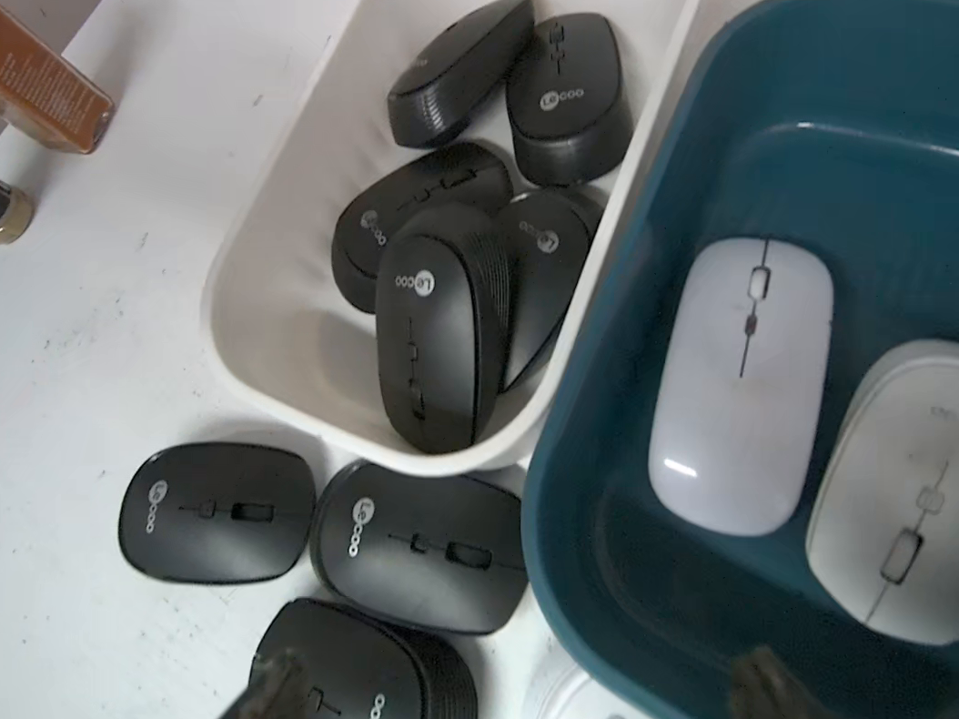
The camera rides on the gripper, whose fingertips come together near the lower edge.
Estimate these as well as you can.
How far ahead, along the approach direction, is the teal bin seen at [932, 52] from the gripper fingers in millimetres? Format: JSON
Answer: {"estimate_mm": 191}
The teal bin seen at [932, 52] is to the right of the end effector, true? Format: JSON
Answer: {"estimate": true}
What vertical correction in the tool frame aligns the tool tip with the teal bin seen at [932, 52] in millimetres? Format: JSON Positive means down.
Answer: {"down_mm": -74}
